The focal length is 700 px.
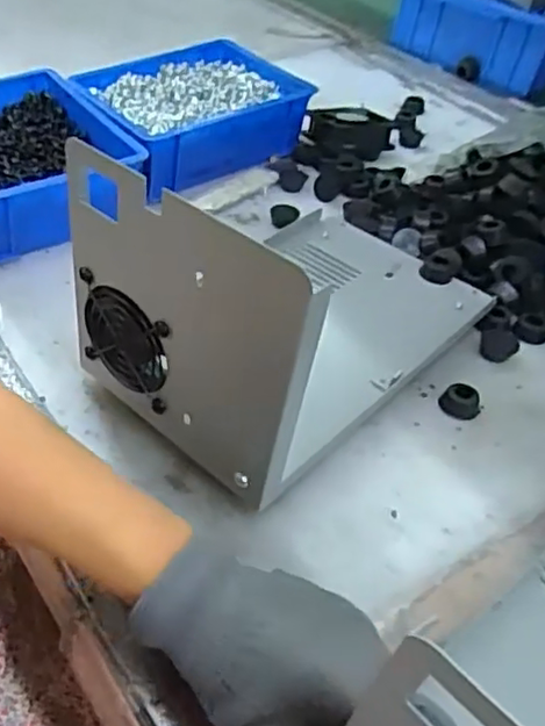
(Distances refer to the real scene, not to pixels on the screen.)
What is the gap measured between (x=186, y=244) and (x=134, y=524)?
0.128 metres

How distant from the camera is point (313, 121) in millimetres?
731

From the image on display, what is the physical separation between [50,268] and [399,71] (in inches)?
22.00

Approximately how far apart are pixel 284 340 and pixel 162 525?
0.098 meters

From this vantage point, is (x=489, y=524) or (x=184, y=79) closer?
(x=489, y=524)

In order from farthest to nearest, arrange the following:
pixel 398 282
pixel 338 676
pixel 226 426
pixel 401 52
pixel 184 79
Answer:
1. pixel 401 52
2. pixel 184 79
3. pixel 398 282
4. pixel 226 426
5. pixel 338 676

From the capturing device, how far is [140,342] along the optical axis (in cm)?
38.3

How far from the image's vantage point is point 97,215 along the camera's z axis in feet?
1.162

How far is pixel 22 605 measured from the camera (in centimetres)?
50.5

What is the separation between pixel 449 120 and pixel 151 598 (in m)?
0.689

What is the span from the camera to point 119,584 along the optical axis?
296 millimetres

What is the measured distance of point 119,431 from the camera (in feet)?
1.417

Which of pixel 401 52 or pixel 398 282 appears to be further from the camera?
pixel 401 52

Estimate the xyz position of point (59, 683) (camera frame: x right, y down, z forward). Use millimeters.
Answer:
(-153, 230, 479)

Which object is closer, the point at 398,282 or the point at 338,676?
the point at 338,676

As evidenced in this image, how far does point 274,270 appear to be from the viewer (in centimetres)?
28.8

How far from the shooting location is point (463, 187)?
24.88 inches

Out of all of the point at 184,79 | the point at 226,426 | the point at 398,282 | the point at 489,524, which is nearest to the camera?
the point at 226,426

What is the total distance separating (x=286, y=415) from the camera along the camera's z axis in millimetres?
338

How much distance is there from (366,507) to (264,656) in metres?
0.163

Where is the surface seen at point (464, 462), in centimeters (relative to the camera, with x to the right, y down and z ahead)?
(11.2, 6.2, 46.1)

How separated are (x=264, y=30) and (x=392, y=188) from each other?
434 mm

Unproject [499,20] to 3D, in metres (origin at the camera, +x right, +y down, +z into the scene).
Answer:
(0.236, -0.375, 0.841)
